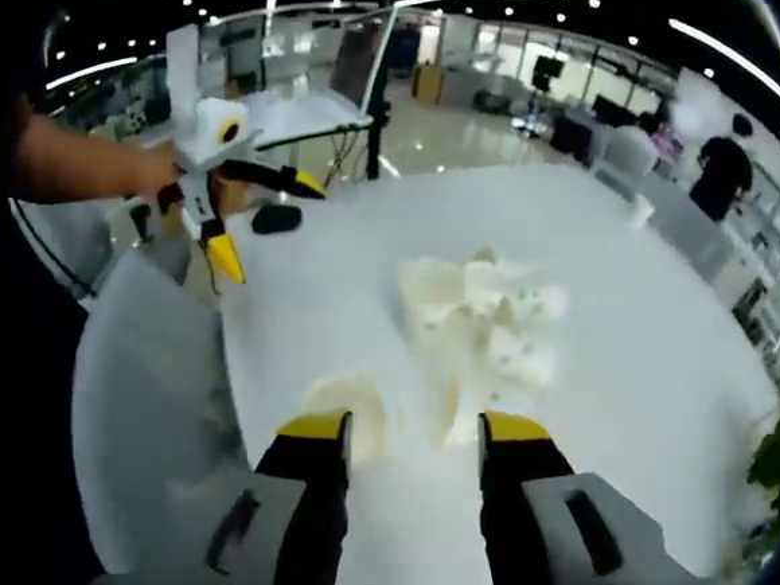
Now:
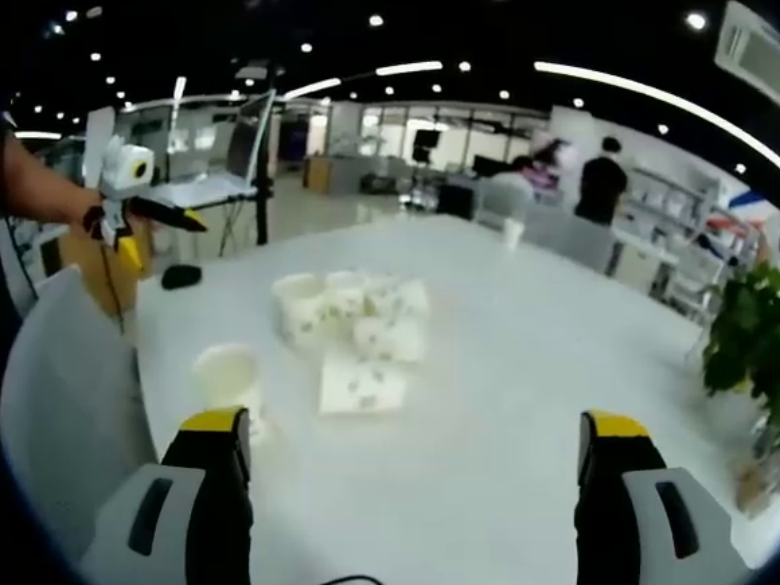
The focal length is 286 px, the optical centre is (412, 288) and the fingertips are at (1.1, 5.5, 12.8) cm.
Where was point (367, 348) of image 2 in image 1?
[499, 370]
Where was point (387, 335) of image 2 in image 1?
[524, 362]
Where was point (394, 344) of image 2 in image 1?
[529, 372]
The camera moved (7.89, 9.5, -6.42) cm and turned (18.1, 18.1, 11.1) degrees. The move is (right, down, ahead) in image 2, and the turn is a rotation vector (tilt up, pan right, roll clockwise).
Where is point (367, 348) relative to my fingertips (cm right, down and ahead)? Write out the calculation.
Match in image 1: (499, 370)
Lens distortion: small
With the camera's turn undone = (499, 370) rotated by (-18.1, -18.1, -11.1) degrees = (436, 461)
Shift in y = 461 - 348 = 113 px
Pixels from centre = 461 - 288 = 173 px
Depth = (focal length × move down - pixels from centre × move ahead) / shift = (286 × 9.5 - 173 × (-6.42)) / 113 = (2717 - (-1110.66)) / 113 = 3827.66 / 113 = 33.9 cm
Right of the camera ≈ -5.5 cm
Down from the camera ≈ 7.4 cm
From the fingertips = (right, down, depth) - fingertips = (-5.5, 7.4, 33.9) - (1.1, 5.5, 12.8) = (-6.6, 1.9, 21.1) cm
Between the fingers? no
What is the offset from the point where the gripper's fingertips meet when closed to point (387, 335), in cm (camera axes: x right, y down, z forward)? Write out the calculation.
Match in image 1: (524, 362)
Lens distortion: small
With the camera's turn undone = (524, 362) rotated by (-18.1, -18.1, -11.1) degrees = (457, 443)
Shift in y = 443 - 335 = 108 px
Pixels from centre = 443 - 288 = 155 px
Depth = (focal length × move down - pixels from centre × move ahead) / shift = (286 × 9.5 - 155 × (-6.42)) / 108 = (2717 - (-995.1)) / 108 = 3712.1 / 108 = 34.4 cm
Right of the camera = (x - centre x) × depth / focal length = (387 - 412) × 34.4 / 286 = -3.0 cm
Down from the camera = (y - centre y) × depth / focal length = (335 - 288) × 34.4 / 286 = 5.7 cm
From the fingertips = (right, down, depth) - fingertips = (-3.0, 5.7, 34.4) - (1.1, 5.5, 12.8) = (-4.1, 0.2, 21.6) cm
Between the fingers? no
